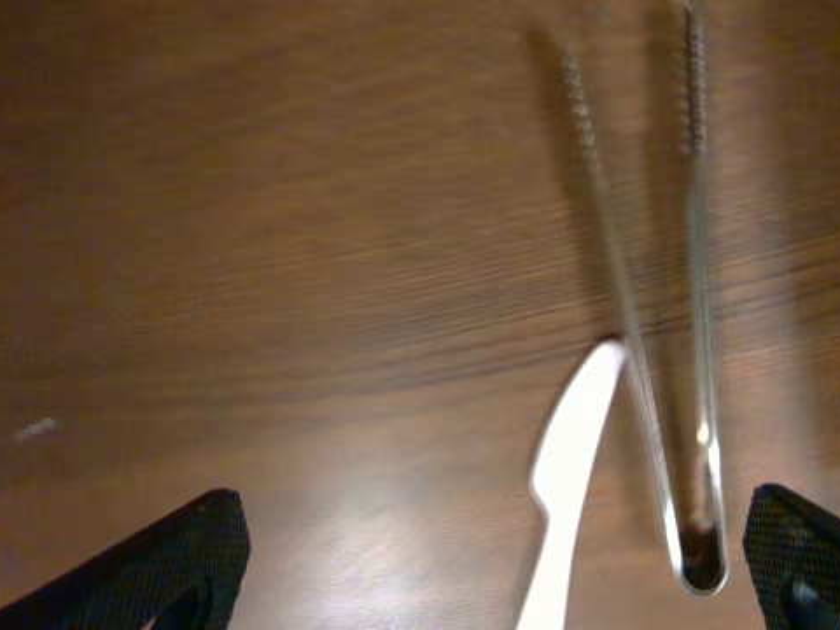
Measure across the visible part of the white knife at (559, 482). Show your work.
Real size ~ 2.3 cm
Opposite edges: (533, 477), (584, 488)
Apparent size = sqrt((584 - 533)**2 + (488 - 477)**2) = 52 px
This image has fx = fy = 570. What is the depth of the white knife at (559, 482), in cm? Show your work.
Distance from the camera = focal length * real size / apparent size = 570 * 2.3 / 52 = 25.2 cm
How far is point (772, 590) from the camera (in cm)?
8.7
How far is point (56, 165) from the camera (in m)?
0.22
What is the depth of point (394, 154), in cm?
21.1
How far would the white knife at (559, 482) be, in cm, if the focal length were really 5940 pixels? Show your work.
Distance from the camera = focal length * real size / apparent size = 5940 * 2.3 / 52 = 262.7 cm
